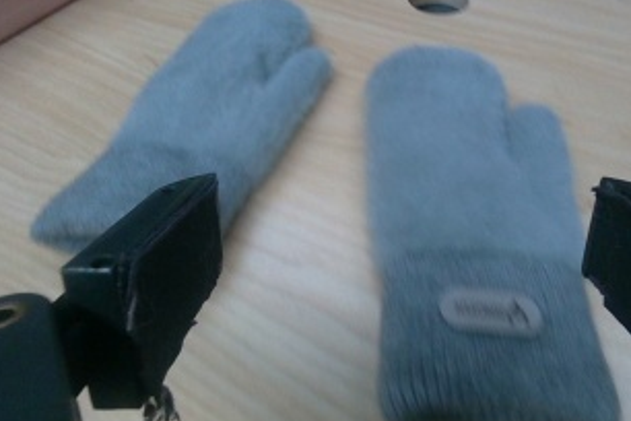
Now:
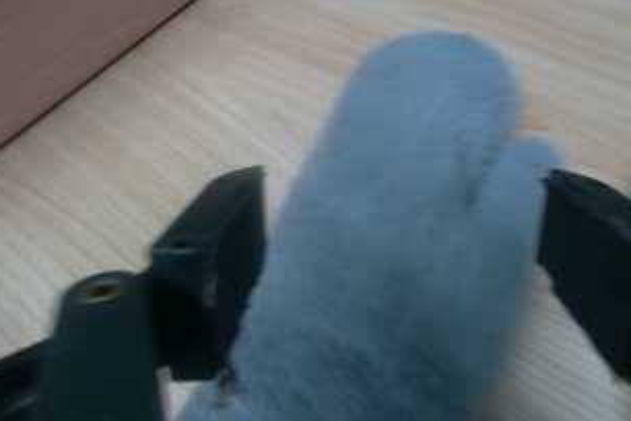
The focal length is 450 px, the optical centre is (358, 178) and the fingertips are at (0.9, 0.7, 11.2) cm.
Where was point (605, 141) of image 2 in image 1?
[368, 57]
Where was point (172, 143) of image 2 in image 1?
[67, 78]
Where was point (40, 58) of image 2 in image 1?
out of view
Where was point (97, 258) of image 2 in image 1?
[8, 146]
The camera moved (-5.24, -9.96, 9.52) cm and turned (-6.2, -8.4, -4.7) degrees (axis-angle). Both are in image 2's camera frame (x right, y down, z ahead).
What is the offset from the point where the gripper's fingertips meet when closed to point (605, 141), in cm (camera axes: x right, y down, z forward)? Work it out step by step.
In image 1: (368, 57)
Lens distortion: small
Corrected for the turn = (368, 57) rotated by (6.2, 8.4, 4.7) degrees = (449, 5)
Shift in x = 449 − 605 = -156 px
Pixels from centre = 449 − 358 = 91 px
Depth = (focal length × move right − pixels from centre × move ahead) / shift = (450 × (-5.24) − 91 × 9.52) / (-156) = (-2358 − 866.32) / (-156) = -3224.32 / (-156) = 20.7 cm
Right of the camera = (x − centre x) × depth / focal length = (605 − 358) × 20.7 / 450 = 11.4 cm
Down from the camera = (y − centre y) × depth / focal length = (141 − 178) × 20.7 / 450 = -1.7 cm
From the fingertips = (right, down, depth) − fingertips = (11.4, -1.7, 20.7) − (0.9, 0.7, 11.2) = (10.5, -2.4, 9.5) cm
Between the fingers? no
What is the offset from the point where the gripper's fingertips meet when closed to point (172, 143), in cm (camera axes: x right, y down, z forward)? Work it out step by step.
In image 1: (67, 78)
Lens distortion: small
Corrected for the turn = (67, 78) rotated by (6.2, 8.4, 4.7) degrees = (156, 15)
Shift in y = 15 − 143 = -128 px
Pixels from centre = 15 − 178 = -163 px
Depth = (focal length × move down − pixels from centre × move ahead) / shift = (450 × (-9.96) − (-163) × 9.52) / (-128) = (-4482 − (-1551.76)) / (-128) = -2930.24 / (-128) = 22.9 cm
Right of the camera = (x − centre x) × depth / focal length = (172 − 358) × 22.9 / 450 = -9.5 cm
Down from the camera = (y − centre y) × depth / focal length = (143 − 178) × 22.9 / 450 = -1.8 cm
From the fingertips = (right, down, depth) − fingertips = (-9.5, -1.8, 22.9) − (0.9, 0.7, 11.2) = (-10.4, -2.5, 11.7) cm
Between the fingers? no
